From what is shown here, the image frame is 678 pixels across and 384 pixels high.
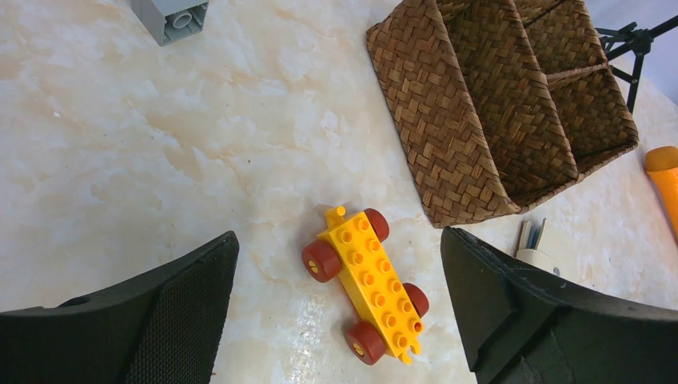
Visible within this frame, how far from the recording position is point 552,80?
0.33m

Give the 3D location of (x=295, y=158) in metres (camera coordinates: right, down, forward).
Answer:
(-0.036, -0.025, 0.253)

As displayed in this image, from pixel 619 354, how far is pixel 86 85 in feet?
0.83

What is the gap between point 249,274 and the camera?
22.0 cm

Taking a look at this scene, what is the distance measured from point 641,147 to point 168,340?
2.435 feet

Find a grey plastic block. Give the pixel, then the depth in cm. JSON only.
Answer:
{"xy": [172, 16], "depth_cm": 20.3}

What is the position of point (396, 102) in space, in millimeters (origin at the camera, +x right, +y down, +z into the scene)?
(44, -76, 293)

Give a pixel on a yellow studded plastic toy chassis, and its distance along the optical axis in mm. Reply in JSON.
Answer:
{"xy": [365, 284], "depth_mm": 224}

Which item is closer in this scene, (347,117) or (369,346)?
(369,346)

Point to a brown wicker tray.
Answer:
(480, 104)

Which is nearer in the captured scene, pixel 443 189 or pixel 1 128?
pixel 1 128

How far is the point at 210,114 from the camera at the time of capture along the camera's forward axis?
0.748ft

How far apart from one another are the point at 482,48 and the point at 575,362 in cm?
32.7

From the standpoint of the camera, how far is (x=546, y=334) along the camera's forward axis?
0.07m

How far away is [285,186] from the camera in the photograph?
24.4cm

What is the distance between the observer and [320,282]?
0.762ft

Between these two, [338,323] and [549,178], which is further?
[549,178]

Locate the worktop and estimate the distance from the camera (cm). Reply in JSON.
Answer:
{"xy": [272, 328], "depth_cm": 22.0}

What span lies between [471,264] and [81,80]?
0.745 feet

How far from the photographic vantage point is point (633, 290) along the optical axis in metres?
0.46

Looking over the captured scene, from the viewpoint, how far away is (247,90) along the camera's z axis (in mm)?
244
